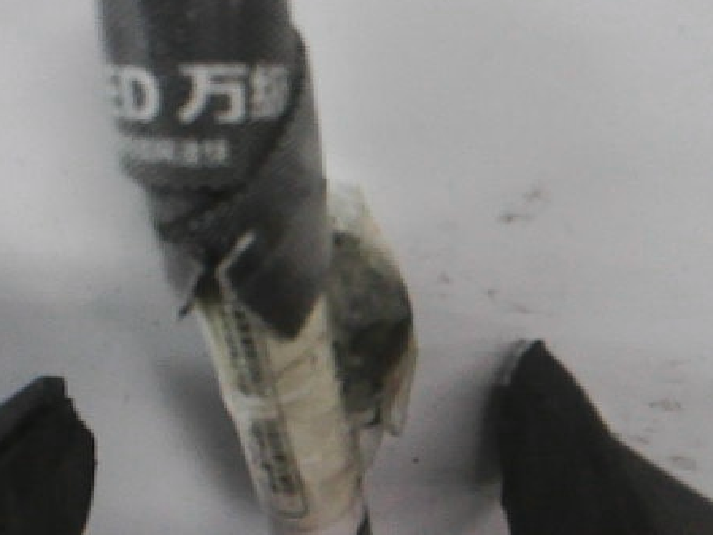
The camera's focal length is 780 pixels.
point (661, 502) further from lens than point (183, 407)
(Y/N)
Answer:
N
In terms of depth, which comes first from the camera: point (597, 488) or point (520, 389)?
Answer:
point (597, 488)
What is the depth value of point (585, 399), in cm?
Answer:
approx. 10.4 cm
